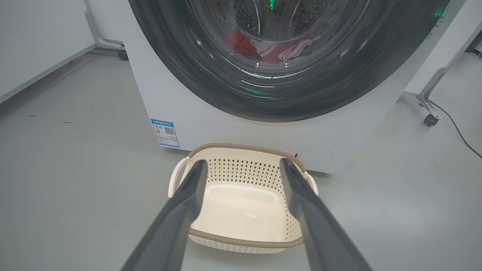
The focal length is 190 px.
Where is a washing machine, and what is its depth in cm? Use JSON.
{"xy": [276, 74], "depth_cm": 38.2}
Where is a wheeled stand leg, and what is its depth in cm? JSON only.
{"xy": [432, 119], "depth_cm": 84.6}
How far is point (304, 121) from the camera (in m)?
0.44
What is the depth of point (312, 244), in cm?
6.2
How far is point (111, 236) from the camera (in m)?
0.42
